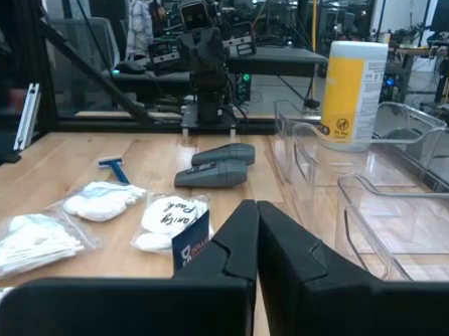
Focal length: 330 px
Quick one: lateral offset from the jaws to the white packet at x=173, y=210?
left 79 millimeters
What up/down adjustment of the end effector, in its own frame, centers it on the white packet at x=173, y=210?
down 142 millimeters
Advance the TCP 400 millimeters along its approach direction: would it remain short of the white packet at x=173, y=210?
no
